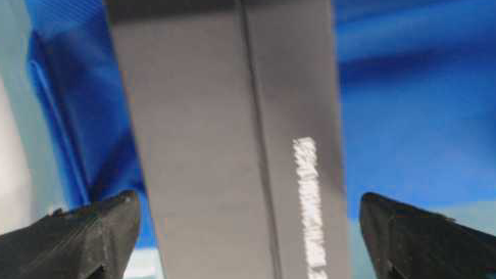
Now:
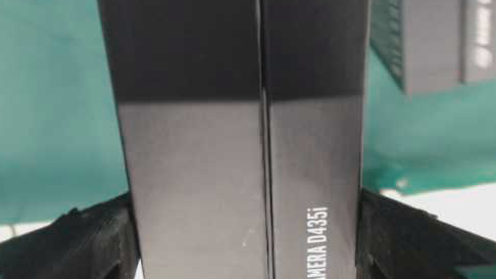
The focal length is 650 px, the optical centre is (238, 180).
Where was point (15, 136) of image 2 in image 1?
out of view
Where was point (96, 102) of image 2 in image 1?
out of view
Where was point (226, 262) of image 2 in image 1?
out of view
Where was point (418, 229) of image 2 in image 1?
on the gripper
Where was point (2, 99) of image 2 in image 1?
out of view
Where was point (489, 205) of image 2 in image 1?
out of view
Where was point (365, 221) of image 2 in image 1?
on the gripper
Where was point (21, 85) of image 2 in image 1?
out of view
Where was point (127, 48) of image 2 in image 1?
moved
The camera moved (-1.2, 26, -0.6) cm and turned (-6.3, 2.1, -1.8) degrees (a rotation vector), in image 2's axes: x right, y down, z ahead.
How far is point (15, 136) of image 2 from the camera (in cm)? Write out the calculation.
Match in image 1: out of view, so can't triangulate
Depth by eye ≈ 44.8 cm
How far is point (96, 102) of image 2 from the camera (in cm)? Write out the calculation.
Match in image 1: out of view, so can't triangulate
Depth by eye ≈ 44.2 cm
